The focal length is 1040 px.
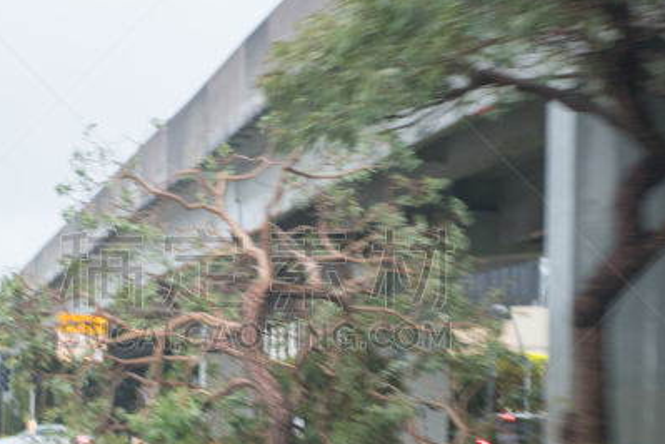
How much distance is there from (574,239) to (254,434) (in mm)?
4634

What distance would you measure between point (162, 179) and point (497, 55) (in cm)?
1047

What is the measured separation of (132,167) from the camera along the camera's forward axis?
13.0 m

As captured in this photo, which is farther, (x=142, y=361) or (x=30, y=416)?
(x=30, y=416)

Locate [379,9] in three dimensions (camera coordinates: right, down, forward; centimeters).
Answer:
(34, -160, 801)

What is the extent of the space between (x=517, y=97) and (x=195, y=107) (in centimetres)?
829

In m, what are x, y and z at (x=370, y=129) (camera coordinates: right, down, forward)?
(0.33, -0.81, 9.29)

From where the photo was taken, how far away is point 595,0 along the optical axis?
7377 mm

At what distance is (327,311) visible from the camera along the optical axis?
12.5 m

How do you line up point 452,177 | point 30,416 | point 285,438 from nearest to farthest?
point 285,438
point 452,177
point 30,416

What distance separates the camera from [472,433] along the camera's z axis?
13470 mm

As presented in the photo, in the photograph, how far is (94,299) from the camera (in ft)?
43.6

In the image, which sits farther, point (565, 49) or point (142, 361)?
point (142, 361)

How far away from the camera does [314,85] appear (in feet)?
28.4

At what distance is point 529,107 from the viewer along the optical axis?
39.5 feet

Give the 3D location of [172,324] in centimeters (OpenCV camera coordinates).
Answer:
(-189, 121, 1208)

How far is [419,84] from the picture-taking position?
27.0 feet

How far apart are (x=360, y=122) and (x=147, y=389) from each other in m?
6.53

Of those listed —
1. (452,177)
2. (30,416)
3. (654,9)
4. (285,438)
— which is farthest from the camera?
(30,416)

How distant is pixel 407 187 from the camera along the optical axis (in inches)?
535

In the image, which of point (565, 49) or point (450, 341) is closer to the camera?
point (565, 49)

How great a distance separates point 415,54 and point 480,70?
2.03ft

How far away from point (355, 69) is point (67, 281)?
22.5 feet
